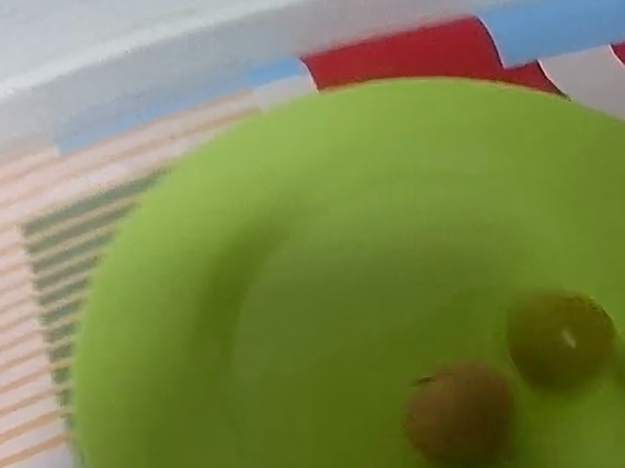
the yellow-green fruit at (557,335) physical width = 3.1 centimetres
